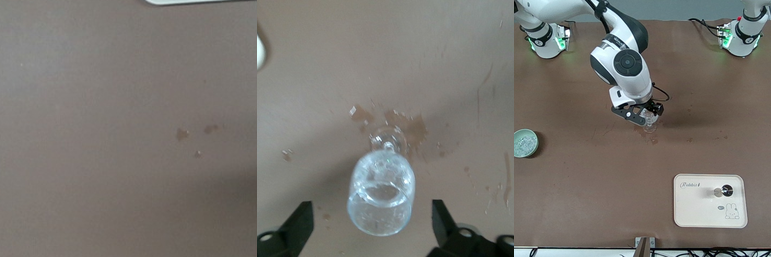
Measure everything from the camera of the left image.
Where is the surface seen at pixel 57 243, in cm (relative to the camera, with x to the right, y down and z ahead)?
(-10.7, 17.2, 62.6)

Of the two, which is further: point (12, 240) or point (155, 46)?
point (12, 240)

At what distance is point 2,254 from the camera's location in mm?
631

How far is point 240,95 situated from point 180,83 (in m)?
0.085

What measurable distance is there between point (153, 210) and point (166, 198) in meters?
0.026

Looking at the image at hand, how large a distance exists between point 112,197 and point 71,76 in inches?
7.17

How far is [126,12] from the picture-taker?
0.585m

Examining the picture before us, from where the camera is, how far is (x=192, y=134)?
0.601 meters

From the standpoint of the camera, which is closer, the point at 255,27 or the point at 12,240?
the point at 255,27

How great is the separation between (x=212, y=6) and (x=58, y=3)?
21.0cm

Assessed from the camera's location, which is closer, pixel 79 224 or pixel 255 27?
pixel 255 27

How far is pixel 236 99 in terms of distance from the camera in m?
0.594

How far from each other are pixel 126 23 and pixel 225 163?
0.240m

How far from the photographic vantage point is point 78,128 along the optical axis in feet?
1.986

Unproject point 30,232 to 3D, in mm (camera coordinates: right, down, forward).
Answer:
(-148, 156, 626)

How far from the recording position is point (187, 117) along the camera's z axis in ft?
1.965

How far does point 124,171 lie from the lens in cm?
61.1

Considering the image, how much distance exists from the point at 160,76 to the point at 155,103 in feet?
0.126

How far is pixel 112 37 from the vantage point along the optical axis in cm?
59.0

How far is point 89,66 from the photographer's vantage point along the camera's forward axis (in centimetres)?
59.5

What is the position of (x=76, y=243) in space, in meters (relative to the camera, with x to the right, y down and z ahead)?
(-0.077, 0.172, 0.625)
